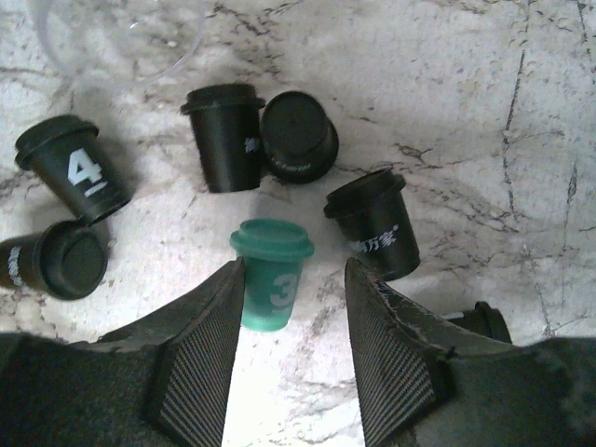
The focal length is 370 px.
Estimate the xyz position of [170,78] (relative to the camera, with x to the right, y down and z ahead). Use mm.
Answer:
(-63, -72, 178)

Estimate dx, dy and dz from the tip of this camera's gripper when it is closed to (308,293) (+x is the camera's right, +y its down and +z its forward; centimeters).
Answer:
(1.0, 1.5, 3.0)

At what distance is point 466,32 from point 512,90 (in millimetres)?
35

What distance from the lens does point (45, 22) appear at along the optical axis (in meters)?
0.180

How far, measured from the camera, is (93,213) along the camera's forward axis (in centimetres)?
15.9

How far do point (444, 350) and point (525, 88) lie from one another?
0.525 ft

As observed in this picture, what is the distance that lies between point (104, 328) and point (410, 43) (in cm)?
20.6

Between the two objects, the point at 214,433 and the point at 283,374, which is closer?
the point at 214,433

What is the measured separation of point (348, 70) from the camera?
0.174m

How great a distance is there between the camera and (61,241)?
0.506ft

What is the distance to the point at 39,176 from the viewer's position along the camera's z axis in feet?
0.513

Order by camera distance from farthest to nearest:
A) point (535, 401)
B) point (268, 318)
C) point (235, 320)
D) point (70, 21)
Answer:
point (70, 21) > point (268, 318) > point (235, 320) > point (535, 401)

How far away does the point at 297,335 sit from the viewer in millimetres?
180

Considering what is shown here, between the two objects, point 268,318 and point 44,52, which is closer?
point 268,318

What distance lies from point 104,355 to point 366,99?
0.524 feet

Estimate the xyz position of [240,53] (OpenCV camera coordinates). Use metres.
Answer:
(-0.029, -0.083, 0.176)

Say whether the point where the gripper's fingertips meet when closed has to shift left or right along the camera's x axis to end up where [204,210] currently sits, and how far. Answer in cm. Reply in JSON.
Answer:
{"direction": "left", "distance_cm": 4.1}

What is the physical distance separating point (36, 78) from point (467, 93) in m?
0.212

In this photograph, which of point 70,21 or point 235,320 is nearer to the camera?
point 235,320

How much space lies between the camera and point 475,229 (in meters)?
0.174

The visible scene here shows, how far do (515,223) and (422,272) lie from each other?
5.0cm

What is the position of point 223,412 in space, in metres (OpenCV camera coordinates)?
(-0.023, 0.056, 0.109)

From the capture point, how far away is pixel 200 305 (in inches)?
3.72

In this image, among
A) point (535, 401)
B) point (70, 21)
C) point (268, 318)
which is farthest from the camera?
point (70, 21)

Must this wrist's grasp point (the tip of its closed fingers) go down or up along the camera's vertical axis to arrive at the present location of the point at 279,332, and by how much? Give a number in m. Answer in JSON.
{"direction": "down", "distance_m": 0.035}

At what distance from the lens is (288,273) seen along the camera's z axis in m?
0.151

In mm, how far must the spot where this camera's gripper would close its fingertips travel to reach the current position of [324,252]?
34
